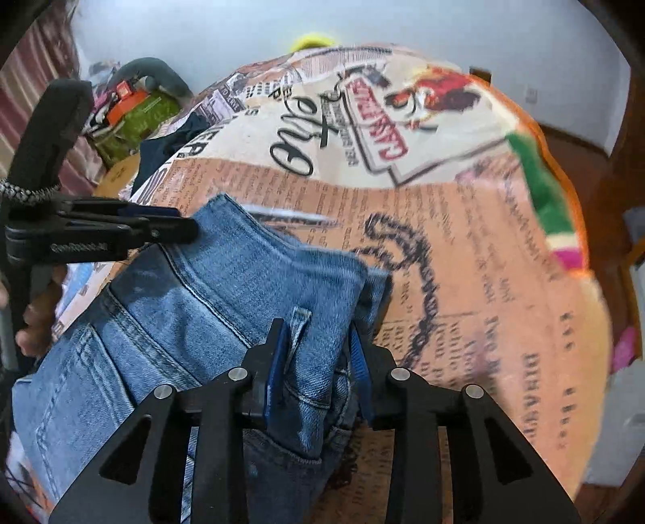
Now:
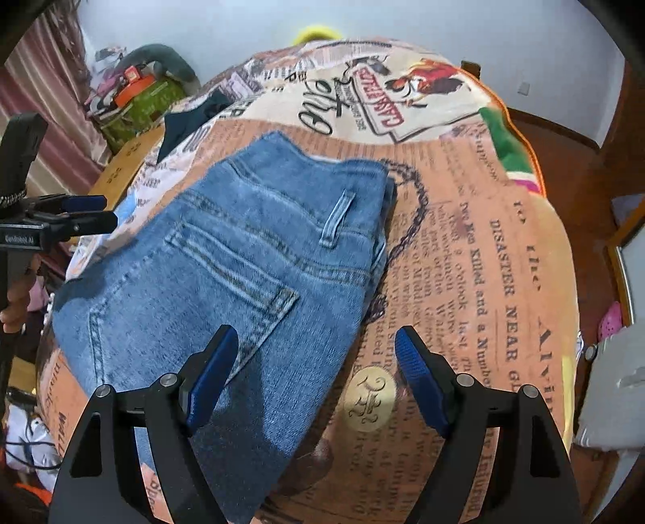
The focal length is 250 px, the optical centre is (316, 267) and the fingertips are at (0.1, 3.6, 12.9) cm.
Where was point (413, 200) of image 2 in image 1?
[414, 304]
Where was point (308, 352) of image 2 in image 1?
out of view
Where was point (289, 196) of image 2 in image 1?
[225, 314]
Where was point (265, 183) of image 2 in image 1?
[199, 286]
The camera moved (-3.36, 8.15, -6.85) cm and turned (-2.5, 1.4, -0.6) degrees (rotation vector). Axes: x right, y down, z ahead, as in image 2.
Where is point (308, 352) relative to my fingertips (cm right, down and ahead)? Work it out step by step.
In image 1: out of view, so can't triangulate
Depth by eye ≈ 13.1 cm
Right of the camera ≈ -0.4 cm
Down from the camera ≈ 4.7 cm
Offset = (right, down, depth) - fingertips = (-0.4, 4.7, 13.1) - (0.1, 3.6, 12.9) = (-0.5, 1.1, 0.2) cm
Between the fingers? maybe
